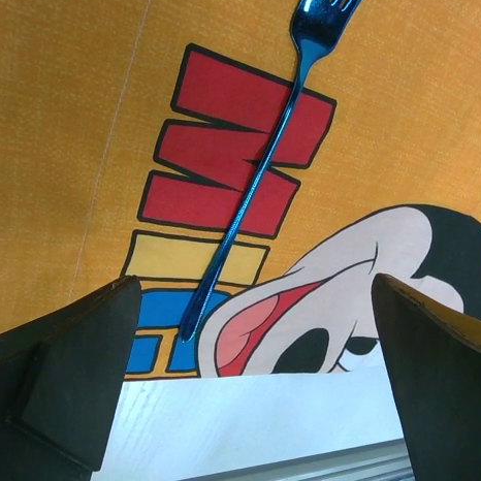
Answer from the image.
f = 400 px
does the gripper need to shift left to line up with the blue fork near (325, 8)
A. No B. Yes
A
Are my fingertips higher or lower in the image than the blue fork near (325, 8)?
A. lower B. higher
A
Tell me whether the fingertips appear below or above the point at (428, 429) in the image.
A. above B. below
A
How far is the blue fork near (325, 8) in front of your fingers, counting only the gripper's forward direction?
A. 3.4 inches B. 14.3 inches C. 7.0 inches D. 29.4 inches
A
